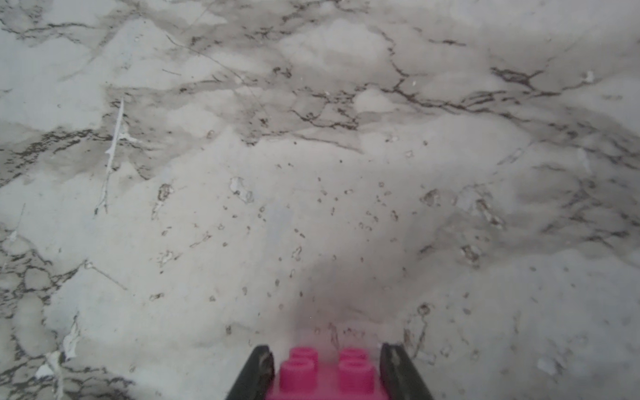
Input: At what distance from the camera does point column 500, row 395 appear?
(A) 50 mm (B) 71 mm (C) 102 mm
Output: (C) 102 mm
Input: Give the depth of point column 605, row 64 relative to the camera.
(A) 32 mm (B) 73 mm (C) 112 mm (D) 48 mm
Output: (C) 112 mm
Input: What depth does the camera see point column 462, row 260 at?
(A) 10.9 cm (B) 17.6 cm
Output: (A) 10.9 cm
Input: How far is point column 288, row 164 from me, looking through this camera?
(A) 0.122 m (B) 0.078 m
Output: (A) 0.122 m
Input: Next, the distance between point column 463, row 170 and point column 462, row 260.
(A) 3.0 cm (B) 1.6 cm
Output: (A) 3.0 cm
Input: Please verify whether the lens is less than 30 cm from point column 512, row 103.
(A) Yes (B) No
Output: (A) Yes
